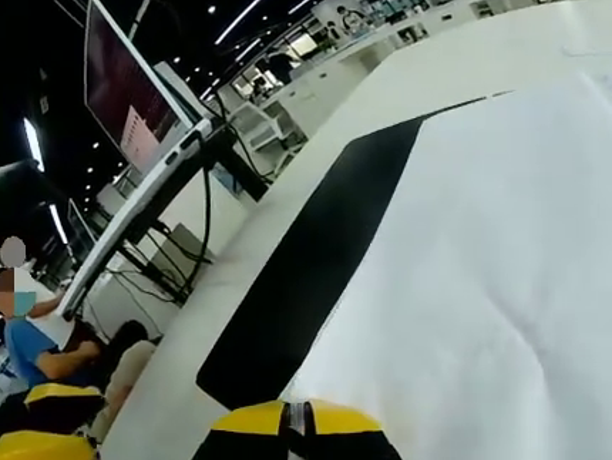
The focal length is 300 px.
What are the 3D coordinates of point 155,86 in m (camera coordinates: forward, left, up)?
(0.269, 0.156, 0.161)

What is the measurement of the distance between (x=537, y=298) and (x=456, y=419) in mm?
54

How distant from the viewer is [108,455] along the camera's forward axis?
0.20 m

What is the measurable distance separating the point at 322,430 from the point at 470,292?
0.271 feet

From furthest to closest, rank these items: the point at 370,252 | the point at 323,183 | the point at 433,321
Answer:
the point at 323,183, the point at 370,252, the point at 433,321

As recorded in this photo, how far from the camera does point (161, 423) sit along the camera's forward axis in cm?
18.4

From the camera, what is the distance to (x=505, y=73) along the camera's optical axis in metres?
0.25

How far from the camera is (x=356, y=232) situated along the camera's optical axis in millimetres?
211

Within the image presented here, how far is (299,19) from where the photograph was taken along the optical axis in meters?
4.74

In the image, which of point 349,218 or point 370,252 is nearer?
point 370,252

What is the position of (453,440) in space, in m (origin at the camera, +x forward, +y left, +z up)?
(0.072, -0.050, -0.067)

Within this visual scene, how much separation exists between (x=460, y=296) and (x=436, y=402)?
0.154ft

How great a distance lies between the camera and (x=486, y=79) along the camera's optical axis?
273 mm

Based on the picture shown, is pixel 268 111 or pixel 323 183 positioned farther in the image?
pixel 268 111

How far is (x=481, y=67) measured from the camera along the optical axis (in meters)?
0.30

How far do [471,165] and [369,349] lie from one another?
137 millimetres

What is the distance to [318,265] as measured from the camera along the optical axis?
211 millimetres

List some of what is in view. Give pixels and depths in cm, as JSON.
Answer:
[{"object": "white page", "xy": [507, 311], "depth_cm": 9.4}]
